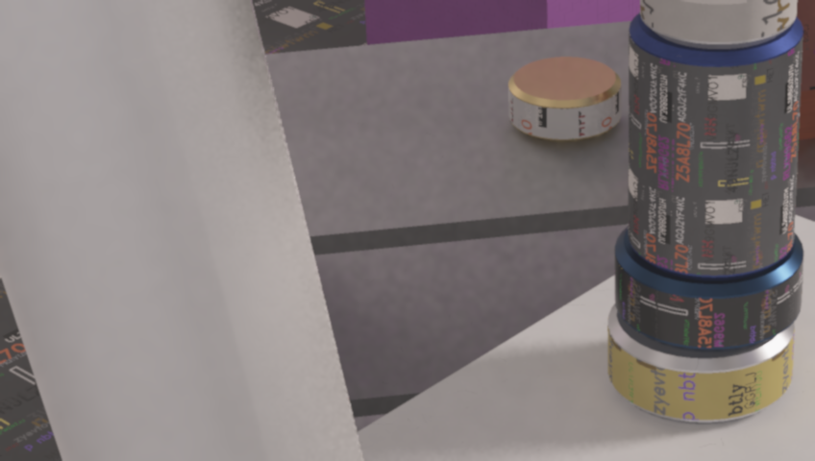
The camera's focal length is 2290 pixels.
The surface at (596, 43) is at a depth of 1.86 m.
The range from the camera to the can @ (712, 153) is 0.97 m.
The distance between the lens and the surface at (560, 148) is 1.70 m.
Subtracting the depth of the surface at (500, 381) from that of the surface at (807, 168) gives 0.59 m.
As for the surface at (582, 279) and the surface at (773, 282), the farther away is the surface at (582, 279).
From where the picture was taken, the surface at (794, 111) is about 0.98 m away.
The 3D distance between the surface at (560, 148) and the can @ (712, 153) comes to 0.73 m.
